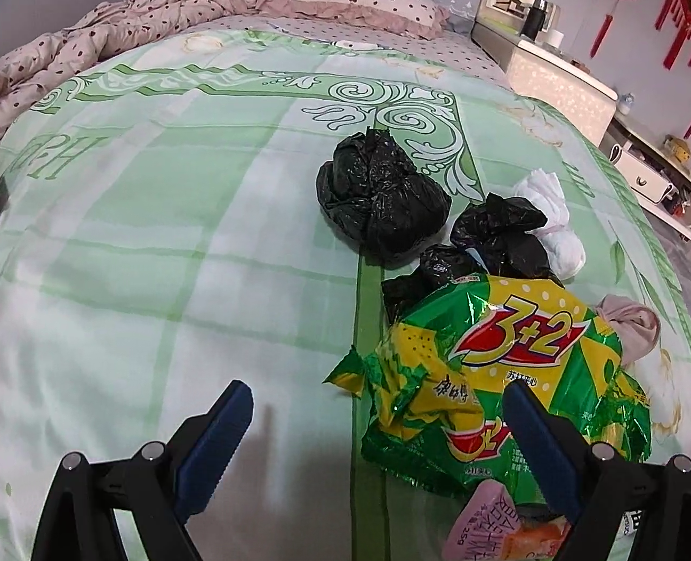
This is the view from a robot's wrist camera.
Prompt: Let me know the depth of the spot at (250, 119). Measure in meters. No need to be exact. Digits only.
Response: 0.29

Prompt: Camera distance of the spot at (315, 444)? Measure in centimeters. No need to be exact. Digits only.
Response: 13

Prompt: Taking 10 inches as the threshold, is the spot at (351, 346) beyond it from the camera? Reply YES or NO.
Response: NO

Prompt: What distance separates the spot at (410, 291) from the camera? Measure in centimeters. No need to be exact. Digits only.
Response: 17

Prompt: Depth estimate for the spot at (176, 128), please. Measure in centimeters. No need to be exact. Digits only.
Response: 27

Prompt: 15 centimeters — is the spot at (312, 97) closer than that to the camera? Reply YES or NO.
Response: NO

